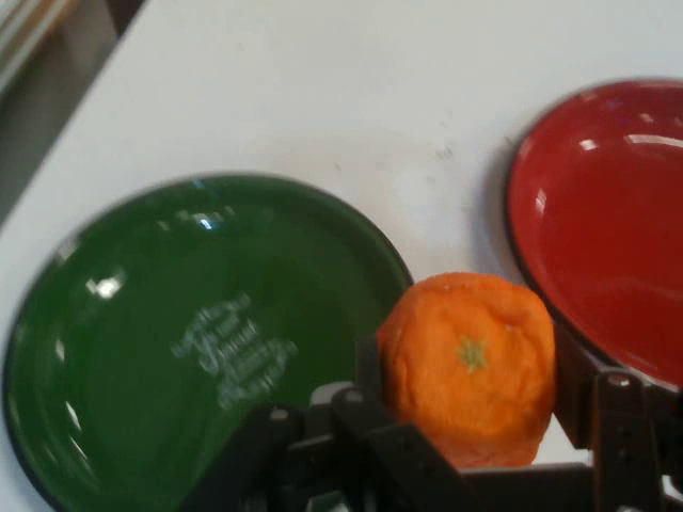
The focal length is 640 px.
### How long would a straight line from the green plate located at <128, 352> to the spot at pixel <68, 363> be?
Approx. 3.1 cm.

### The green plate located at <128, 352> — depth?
Approx. 37.2 cm.

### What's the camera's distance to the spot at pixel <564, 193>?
Approx. 43.9 cm.

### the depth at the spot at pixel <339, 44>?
Approx. 51.5 cm.

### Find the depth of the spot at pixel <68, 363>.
Approx. 36.1 cm.

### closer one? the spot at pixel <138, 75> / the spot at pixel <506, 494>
The spot at pixel <506, 494>.

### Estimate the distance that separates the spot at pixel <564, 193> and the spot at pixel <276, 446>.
Approx. 36.5 cm.

